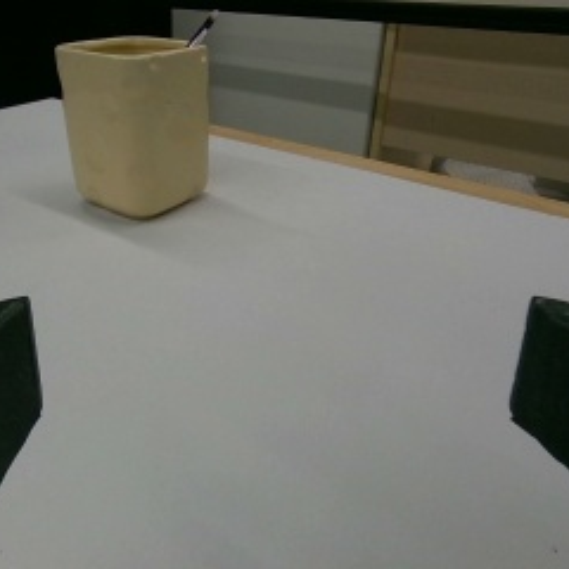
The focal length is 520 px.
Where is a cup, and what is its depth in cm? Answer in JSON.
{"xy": [133, 122], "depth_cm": 32.3}
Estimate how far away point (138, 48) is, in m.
0.381
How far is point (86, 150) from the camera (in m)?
0.355
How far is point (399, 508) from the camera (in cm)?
17.2
